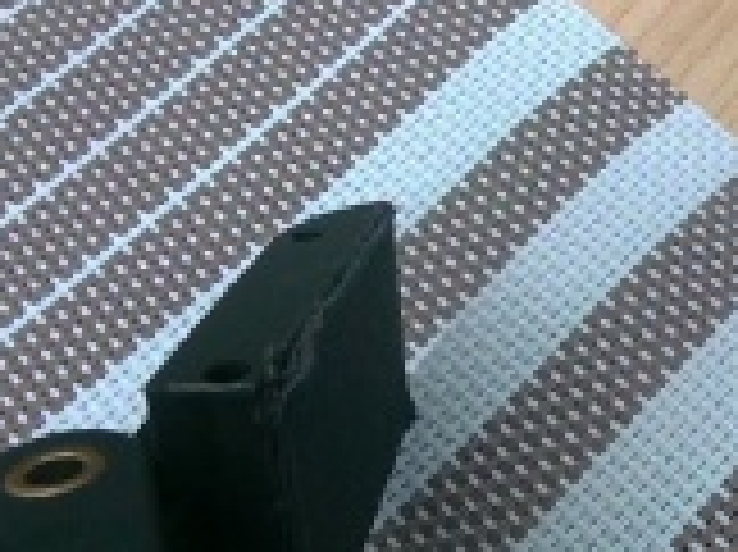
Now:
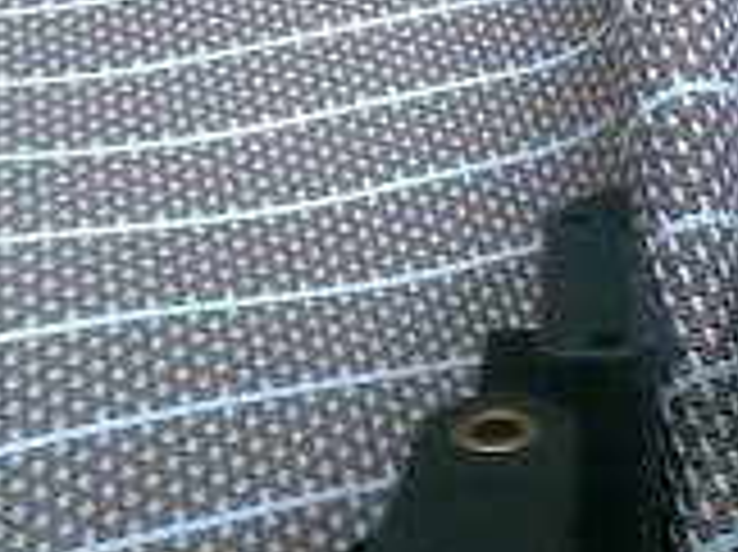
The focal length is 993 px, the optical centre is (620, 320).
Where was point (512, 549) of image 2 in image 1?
on the gripper
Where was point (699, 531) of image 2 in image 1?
moved
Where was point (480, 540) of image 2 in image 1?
on the gripper
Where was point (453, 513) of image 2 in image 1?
on the gripper
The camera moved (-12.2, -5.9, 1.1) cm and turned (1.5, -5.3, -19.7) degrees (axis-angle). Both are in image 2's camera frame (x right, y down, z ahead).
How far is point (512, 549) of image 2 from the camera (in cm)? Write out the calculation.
Match in image 1: it moves with the camera, so can't triangulate
Depth by eye ~ 6.4 cm
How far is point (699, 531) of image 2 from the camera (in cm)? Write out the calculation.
Match in image 1: it moved, so can't triangulate
Depth by eye ~ 8.9 cm
